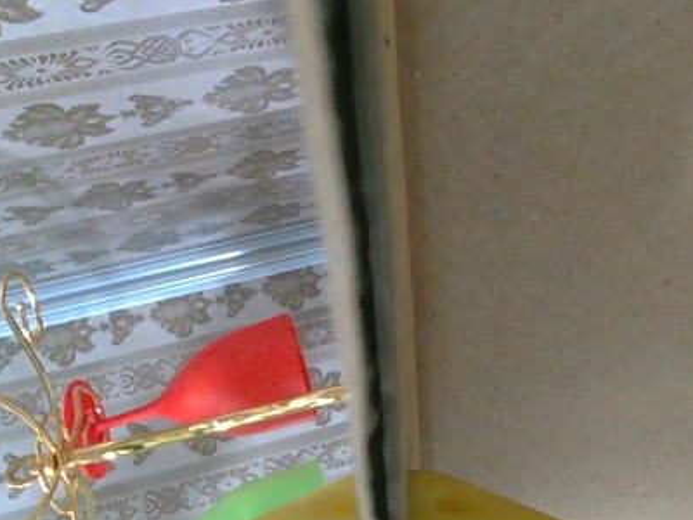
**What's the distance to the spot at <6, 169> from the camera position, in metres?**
0.510 m.

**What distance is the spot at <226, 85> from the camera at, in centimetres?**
47.2 cm.

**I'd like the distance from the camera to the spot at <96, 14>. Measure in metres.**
0.368 m.

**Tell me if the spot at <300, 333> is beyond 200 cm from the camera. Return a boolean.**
False

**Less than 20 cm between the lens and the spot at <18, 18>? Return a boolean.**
False

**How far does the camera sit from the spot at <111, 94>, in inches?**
17.7 in.

